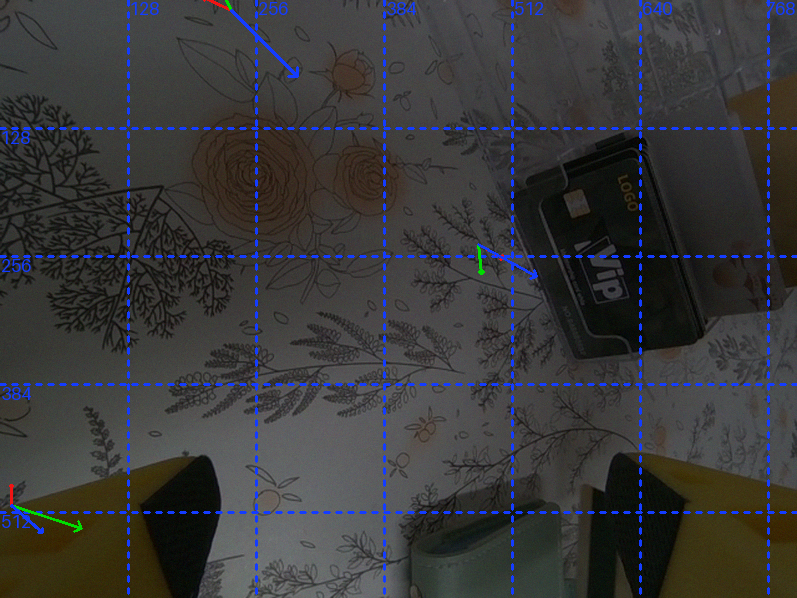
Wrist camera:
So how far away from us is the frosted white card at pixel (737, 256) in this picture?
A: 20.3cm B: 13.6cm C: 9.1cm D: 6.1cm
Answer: A
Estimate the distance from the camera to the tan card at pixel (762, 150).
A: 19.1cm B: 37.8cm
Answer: A
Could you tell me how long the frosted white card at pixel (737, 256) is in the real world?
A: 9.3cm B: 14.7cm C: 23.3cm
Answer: A
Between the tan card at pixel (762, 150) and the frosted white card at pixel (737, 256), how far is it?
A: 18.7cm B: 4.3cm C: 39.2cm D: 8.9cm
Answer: B
